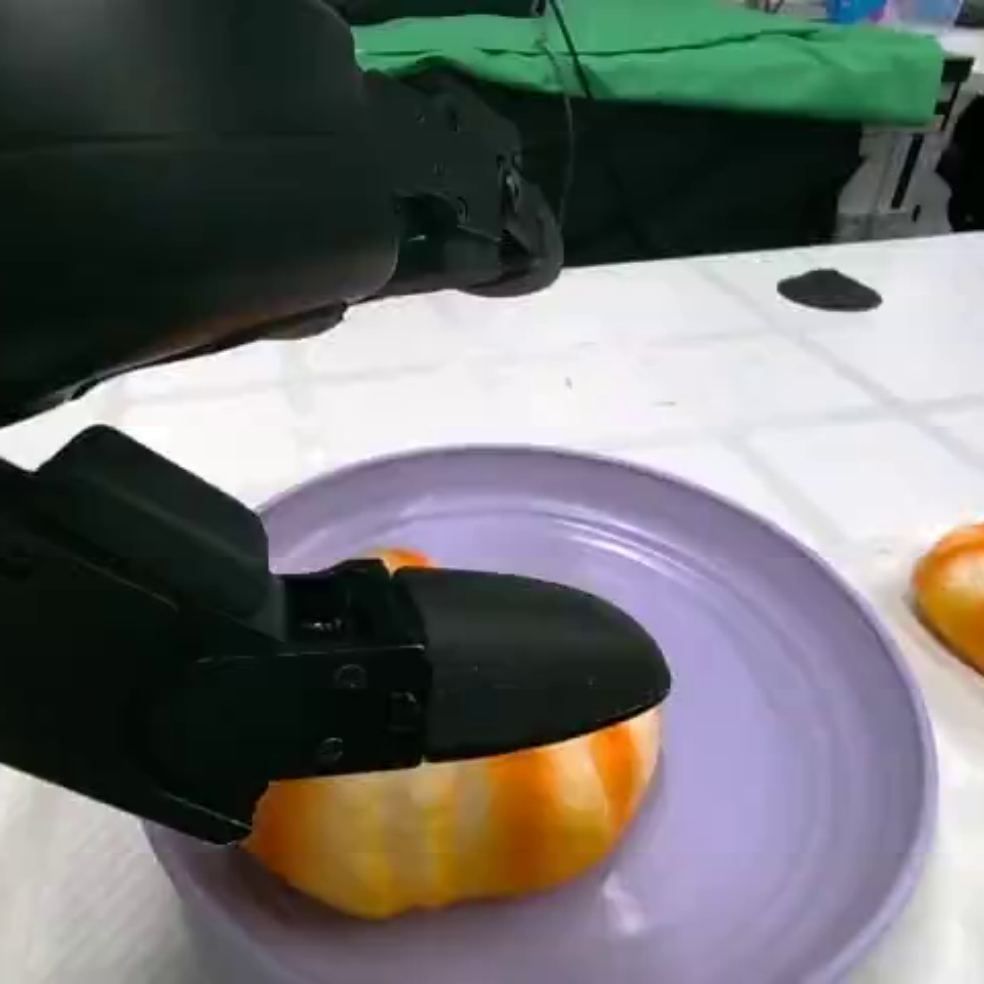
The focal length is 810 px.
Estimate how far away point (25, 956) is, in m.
0.178
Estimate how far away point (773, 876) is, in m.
0.187
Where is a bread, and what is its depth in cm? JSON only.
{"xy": [452, 831], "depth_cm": 16.7}
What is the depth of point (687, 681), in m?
0.240
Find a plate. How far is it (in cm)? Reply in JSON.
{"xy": [790, 679], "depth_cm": 23.3}
